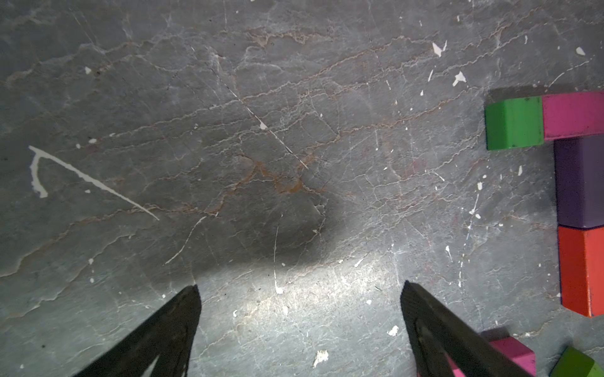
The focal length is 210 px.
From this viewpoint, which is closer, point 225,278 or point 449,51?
point 225,278

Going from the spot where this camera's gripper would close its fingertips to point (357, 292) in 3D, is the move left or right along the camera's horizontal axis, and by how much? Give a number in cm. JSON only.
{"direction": "right", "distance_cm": 3.7}

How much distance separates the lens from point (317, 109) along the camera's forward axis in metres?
0.132

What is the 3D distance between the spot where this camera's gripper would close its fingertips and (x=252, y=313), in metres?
0.051

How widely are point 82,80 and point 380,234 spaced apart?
18.9 centimetres

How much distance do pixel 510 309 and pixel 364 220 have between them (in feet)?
0.450

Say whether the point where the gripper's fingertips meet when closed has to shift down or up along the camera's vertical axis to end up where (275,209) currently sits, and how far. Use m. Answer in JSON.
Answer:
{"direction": "up", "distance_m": 0.034}

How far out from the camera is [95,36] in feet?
0.366

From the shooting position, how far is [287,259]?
0.430ft

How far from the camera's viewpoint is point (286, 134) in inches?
5.08

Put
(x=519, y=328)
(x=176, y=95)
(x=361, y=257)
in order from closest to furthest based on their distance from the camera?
(x=176, y=95)
(x=361, y=257)
(x=519, y=328)

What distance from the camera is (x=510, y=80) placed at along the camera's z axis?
155 millimetres

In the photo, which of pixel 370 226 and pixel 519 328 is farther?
pixel 519 328

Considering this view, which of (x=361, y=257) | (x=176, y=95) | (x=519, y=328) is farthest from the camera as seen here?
(x=519, y=328)

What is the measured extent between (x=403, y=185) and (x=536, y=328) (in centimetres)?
15.7

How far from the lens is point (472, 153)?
151mm

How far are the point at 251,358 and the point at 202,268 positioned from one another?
0.199 ft

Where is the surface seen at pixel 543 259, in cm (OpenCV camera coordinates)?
(18.8, 5.8, 16.4)

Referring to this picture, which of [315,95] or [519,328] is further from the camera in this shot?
[519,328]

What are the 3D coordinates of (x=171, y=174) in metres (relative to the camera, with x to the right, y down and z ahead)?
(-0.073, -0.003, 0.119)

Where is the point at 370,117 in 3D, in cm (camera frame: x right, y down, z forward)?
(4.5, -3.9, 13.8)

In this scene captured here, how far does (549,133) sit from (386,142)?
4.37 inches

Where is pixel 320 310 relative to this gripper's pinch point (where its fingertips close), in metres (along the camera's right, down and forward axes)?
(0.012, 0.028, 0.040)

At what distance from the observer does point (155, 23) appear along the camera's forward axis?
116 mm

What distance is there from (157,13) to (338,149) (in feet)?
0.406

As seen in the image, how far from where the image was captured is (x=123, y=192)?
0.379 ft

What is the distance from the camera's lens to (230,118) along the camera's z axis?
12.4 cm
